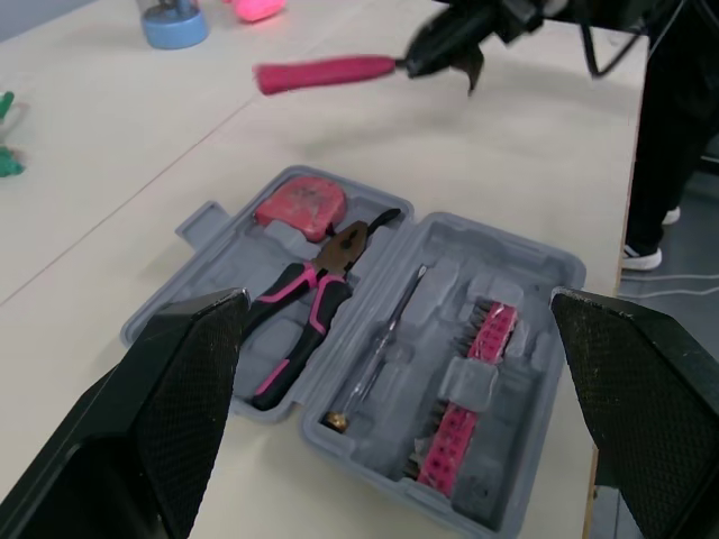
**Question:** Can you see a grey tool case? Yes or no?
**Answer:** Yes.

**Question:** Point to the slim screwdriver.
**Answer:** (388, 337)

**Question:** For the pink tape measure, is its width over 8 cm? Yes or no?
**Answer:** No.

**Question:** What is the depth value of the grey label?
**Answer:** Not found.

